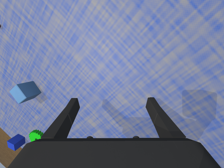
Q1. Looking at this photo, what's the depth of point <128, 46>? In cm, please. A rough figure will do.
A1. 13

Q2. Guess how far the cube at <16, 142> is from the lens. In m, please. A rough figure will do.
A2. 0.25

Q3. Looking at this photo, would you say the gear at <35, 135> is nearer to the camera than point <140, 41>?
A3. no

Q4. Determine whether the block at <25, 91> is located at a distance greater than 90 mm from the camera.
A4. yes

